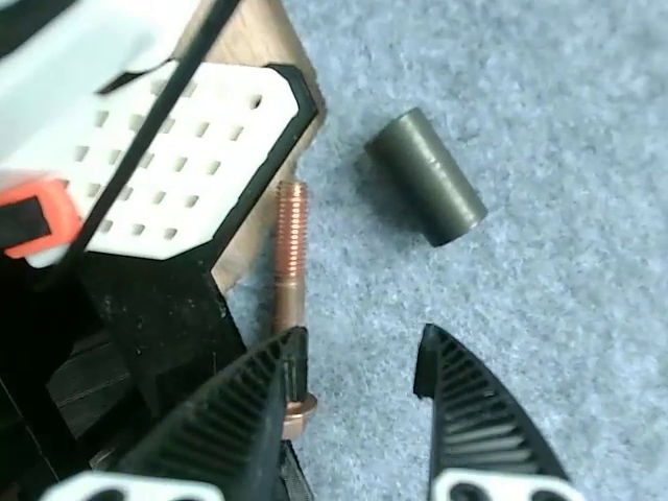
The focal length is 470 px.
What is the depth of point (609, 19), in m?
0.12
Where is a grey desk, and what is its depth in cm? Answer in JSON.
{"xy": [553, 116], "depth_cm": 12.8}
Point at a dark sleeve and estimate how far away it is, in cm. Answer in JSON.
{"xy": [427, 177], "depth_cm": 12.0}
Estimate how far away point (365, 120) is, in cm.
13.3
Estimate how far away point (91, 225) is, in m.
0.13
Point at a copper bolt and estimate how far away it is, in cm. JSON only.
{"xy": [289, 252], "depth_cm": 13.5}
